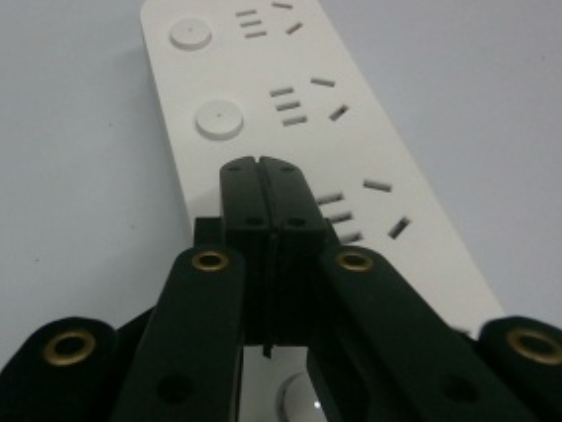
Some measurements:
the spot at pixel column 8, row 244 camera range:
0.137 m
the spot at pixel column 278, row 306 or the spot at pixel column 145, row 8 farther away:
the spot at pixel column 145, row 8
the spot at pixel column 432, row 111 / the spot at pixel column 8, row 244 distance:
0.171 m
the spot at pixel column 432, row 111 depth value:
0.187 m
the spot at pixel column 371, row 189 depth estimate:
0.123 m
